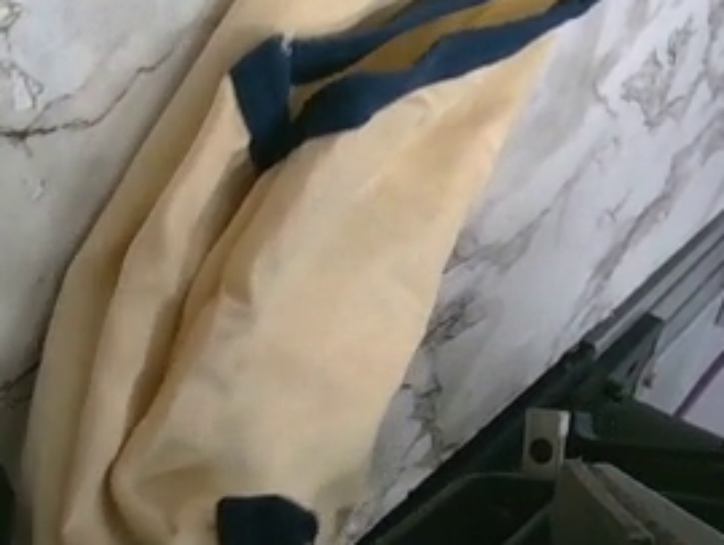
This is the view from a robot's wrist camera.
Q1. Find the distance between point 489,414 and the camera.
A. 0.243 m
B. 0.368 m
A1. B. 0.368 m

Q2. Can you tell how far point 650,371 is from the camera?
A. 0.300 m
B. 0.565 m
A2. B. 0.565 m

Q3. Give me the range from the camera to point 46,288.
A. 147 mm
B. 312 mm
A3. A. 147 mm

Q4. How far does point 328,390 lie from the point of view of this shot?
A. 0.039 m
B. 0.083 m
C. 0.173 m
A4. C. 0.173 m

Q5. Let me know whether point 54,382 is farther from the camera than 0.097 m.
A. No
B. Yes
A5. B. Yes

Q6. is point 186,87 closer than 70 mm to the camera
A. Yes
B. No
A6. B. No

